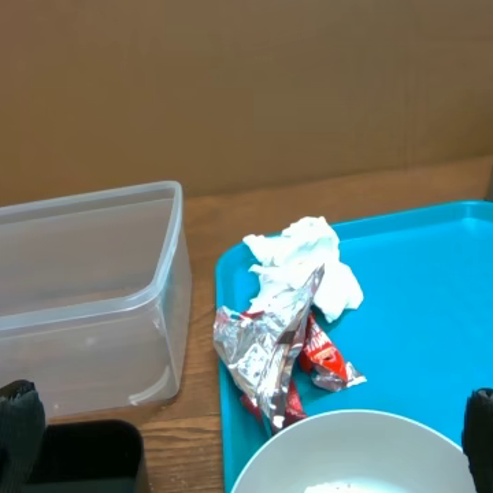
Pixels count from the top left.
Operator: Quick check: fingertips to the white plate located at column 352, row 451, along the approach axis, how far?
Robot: 8.8cm
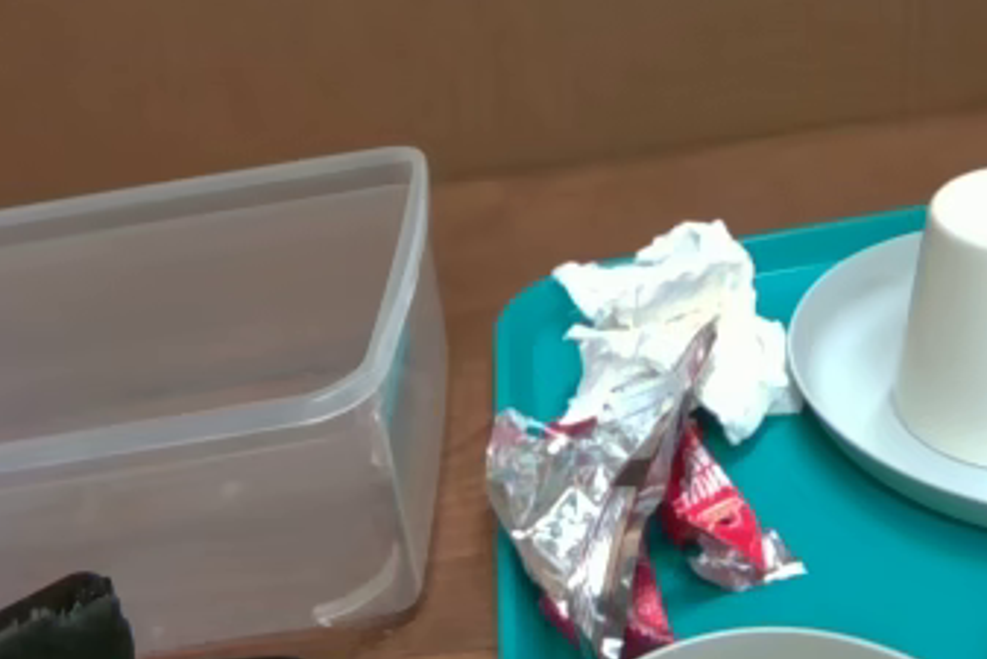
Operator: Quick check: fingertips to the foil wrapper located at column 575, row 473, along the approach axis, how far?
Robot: 16.8cm
